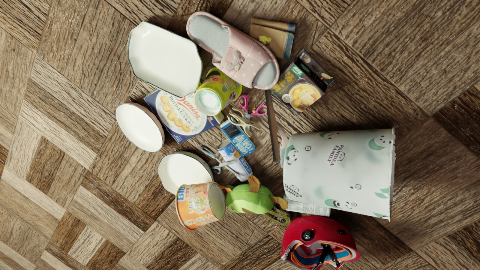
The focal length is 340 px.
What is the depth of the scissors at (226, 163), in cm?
107.6
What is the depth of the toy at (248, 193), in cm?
105.9
